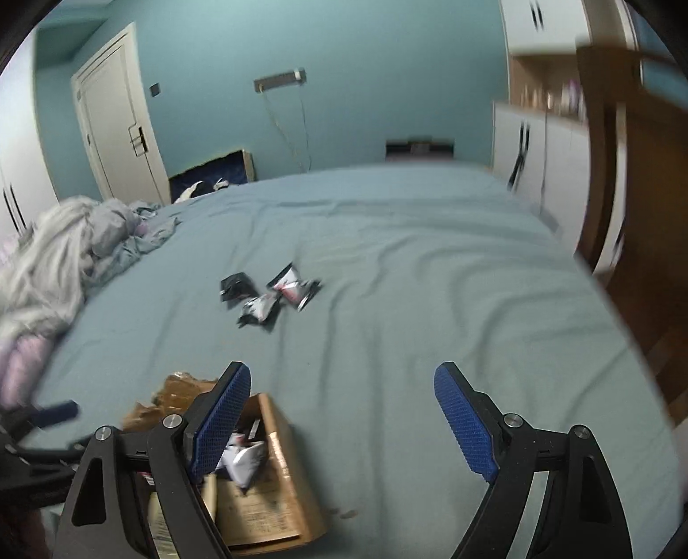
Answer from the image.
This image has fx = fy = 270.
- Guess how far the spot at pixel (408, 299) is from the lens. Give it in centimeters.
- Approximately 36.9 cm
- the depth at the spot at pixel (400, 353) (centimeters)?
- Approximately 30.2 cm
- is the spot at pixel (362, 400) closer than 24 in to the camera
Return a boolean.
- True
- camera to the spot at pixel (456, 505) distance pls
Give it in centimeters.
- Approximately 16.2 cm
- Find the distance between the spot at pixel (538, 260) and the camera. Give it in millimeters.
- Approximately 393 mm
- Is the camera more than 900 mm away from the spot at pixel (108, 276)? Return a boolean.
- False
